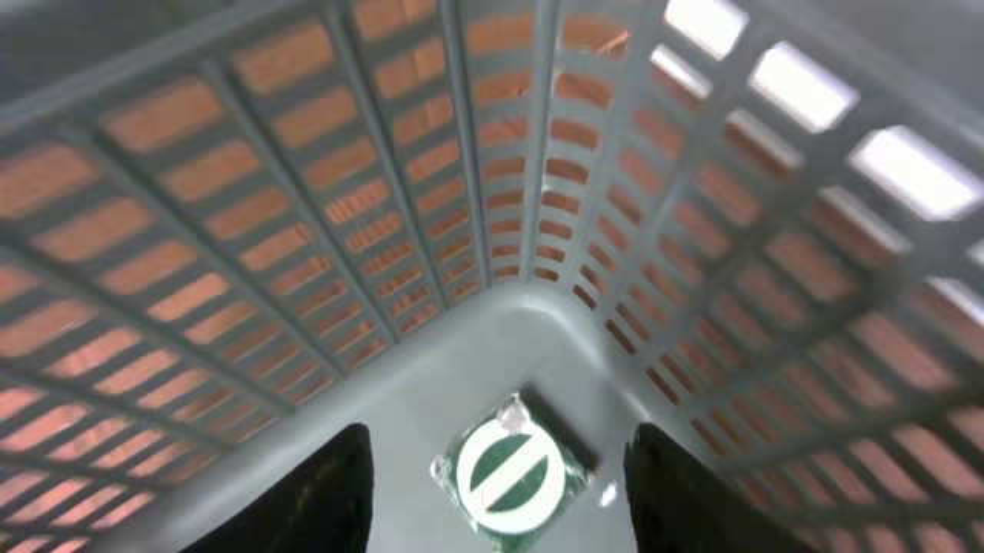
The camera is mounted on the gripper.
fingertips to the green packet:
right: 0.8 cm, down: 13.9 cm, forward: 12.1 cm
